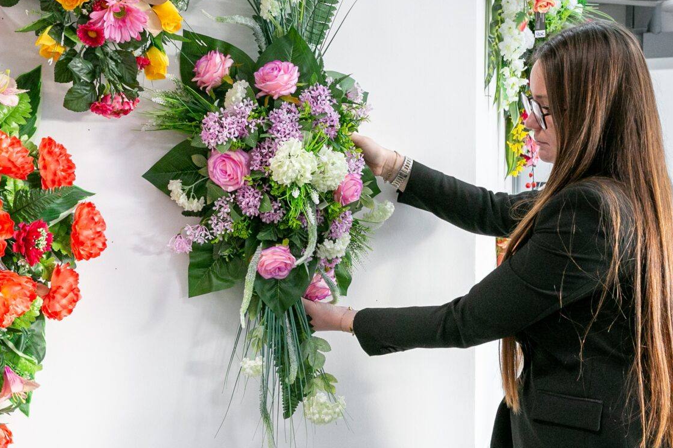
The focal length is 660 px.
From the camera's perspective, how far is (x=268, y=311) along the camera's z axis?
1402mm

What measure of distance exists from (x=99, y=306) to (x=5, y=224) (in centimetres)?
39

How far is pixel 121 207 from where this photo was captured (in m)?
1.43

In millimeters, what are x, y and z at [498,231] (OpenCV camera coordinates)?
(392, 18, 1607)

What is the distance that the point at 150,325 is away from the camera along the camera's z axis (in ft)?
4.82

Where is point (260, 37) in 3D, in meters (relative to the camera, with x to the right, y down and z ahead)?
(-0.16, -0.40, 1.40)

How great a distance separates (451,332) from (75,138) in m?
0.88

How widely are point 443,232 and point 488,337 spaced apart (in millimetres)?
364

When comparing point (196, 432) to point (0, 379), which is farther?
point (196, 432)

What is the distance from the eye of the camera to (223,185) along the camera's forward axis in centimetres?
129

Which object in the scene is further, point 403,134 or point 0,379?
point 403,134

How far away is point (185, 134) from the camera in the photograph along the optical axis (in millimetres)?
1383

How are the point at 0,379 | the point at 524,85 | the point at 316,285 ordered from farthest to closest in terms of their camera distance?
the point at 524,85
the point at 316,285
the point at 0,379

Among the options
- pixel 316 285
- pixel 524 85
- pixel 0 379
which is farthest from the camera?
pixel 524 85

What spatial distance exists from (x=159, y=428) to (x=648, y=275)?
1091mm

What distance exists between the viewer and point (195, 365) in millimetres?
1507

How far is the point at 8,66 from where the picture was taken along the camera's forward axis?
1278mm

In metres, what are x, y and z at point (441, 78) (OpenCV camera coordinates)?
(0.25, -0.34, 1.56)

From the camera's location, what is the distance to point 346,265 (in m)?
1.47

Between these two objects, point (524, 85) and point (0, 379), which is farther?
point (524, 85)

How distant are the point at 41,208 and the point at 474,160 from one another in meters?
0.96

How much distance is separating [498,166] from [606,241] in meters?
1.34

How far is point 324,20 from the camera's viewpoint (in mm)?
1427
